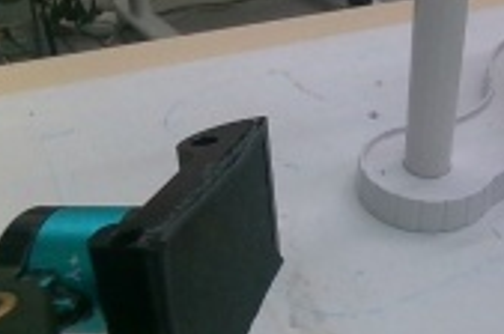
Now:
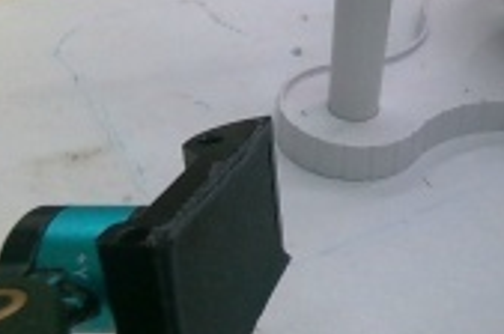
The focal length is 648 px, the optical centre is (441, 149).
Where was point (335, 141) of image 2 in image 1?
[412, 197]
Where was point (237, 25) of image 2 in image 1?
[319, 92]
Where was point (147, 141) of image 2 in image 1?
hidden
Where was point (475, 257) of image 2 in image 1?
out of view
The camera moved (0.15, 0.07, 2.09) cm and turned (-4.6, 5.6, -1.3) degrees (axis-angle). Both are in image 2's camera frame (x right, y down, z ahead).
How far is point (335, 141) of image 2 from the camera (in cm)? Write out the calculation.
Same point in image 1: (412, 197)
Lens distortion: small
Without the rotation = (412, 197) rotated by (4.6, -5.6, 1.3) degrees = (348, 144)
Parallax in x = 348 − 335 = 13 px
Pixels from centre = 348 − 441 = -93 px
Depth = (focal length × move right − pixels from centre × move ahead) ÷ parallax = (648 × 0.15 − (-93) × 2.09) ÷ 13 = (97.2 − (-194.37)) ÷ 13 = 291.57 ÷ 13 = 22.4 cm
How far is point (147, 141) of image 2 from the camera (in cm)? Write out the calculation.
Same point in image 1: hidden, so can't triangulate
Estimated depth ≈ 23.4 cm
